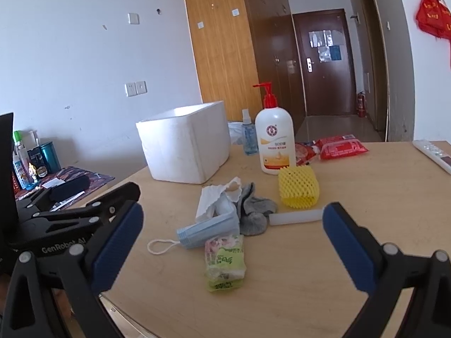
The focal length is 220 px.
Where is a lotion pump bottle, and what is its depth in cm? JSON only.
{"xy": [274, 122], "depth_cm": 42.8}
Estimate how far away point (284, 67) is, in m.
2.61
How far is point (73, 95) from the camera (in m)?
0.94
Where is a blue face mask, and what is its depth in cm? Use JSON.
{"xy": [193, 235], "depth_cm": 27.1}
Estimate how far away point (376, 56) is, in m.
2.25
